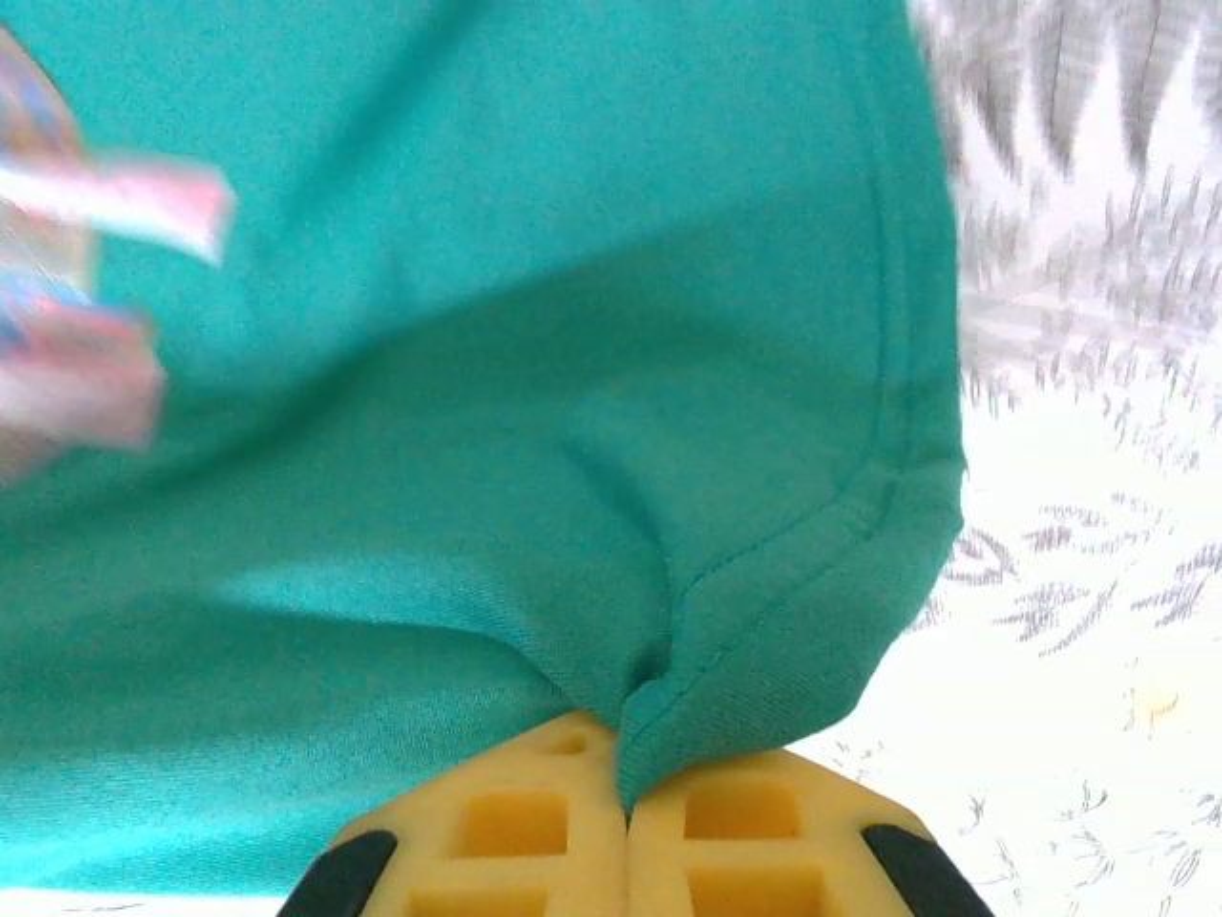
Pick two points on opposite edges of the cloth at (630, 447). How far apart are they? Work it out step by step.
Actual size ≈ 21.5 cm
Edges: (153, 447), (961, 447)
Apparent size = 961 − 153 = 808 px
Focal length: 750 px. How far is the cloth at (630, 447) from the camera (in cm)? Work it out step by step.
Depth = focal length × actual size / apparent size = 750 × 21.5 / 808 = 20.0 cm
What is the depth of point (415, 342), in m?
0.204
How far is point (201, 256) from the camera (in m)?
0.209
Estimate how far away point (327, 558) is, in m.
0.182
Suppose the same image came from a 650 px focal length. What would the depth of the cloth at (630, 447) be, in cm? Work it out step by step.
Depth = focal length × actual size / apparent size = 650 × 21.5 / 808 = 17.3 cm
